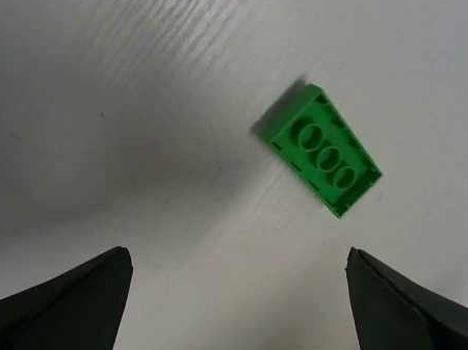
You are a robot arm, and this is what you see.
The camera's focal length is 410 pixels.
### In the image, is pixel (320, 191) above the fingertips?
Yes.

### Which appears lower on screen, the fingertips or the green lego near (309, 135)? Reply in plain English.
The fingertips are lower in the image.

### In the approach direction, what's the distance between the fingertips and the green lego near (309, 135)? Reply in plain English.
In the pointing direction, the distance still to close between the jaws and the green lego near (309, 135) is 2.4 in.

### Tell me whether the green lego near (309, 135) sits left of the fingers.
No.

